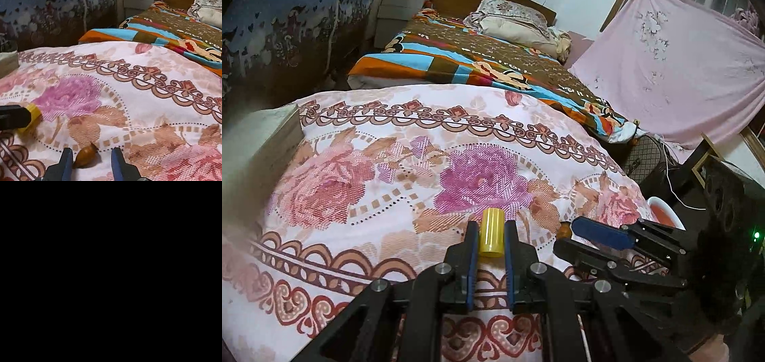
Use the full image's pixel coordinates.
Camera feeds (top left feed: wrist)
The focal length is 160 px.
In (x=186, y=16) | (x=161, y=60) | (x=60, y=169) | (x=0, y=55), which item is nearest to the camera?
(x=60, y=169)

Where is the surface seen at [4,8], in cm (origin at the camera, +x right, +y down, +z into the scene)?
(-50.8, -44.0, 56.6)

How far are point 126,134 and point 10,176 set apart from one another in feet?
0.35

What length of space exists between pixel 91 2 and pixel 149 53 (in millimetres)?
1202

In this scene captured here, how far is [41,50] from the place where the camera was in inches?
13.24

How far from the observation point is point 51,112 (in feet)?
0.48

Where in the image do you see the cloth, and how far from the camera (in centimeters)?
(153, 120), 14.1 centimeters

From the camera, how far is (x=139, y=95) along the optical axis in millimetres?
163

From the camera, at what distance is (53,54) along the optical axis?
0.915ft

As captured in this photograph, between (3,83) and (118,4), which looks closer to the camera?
(3,83)

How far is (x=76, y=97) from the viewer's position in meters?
0.17

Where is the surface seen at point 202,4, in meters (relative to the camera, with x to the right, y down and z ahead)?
(1.130, -1.065, 1.423)

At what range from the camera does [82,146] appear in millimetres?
119

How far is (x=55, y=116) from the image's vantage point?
0.14m

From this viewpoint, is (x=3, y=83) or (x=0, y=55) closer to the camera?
(x=3, y=83)

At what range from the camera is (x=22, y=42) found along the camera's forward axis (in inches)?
28.77

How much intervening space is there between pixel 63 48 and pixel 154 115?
24.9 cm

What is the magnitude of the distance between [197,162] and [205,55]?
0.65 metres
